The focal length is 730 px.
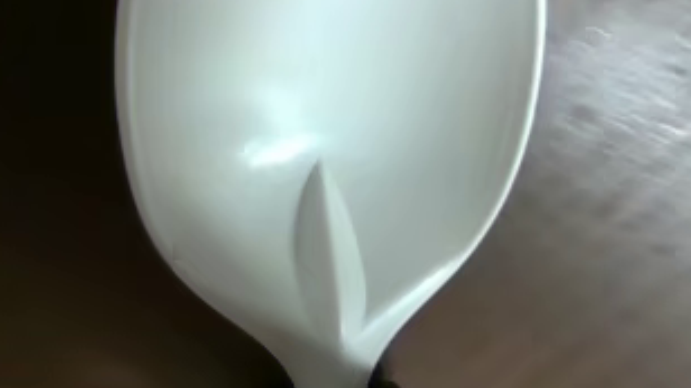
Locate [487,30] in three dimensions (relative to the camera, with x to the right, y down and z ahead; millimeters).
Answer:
(14, -16, 71)

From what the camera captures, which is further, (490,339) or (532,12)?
(490,339)

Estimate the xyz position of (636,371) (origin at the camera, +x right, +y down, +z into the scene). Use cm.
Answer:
(3.9, 2.4, 10.1)

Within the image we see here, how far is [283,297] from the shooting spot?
0.264 feet

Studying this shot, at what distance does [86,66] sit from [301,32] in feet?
0.07

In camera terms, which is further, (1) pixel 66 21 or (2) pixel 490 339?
(2) pixel 490 339

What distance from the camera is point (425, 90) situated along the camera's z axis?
0.07m

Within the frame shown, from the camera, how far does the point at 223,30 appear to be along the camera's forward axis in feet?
0.23

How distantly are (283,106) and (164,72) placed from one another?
0.01m

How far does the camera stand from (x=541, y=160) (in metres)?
0.08

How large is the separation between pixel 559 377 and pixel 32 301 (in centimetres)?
6.8

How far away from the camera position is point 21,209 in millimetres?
77

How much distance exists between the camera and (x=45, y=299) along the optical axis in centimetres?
8.3

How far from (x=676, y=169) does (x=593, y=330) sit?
0.95 inches

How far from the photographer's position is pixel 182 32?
0.07m

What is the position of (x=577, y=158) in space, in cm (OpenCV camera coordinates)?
(2.6, -0.4, 8.4)

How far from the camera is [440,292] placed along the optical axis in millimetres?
90

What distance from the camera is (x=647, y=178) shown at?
86mm

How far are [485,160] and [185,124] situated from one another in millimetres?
32

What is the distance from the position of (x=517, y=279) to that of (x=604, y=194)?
0.58 inches

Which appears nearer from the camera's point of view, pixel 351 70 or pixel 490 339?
pixel 351 70
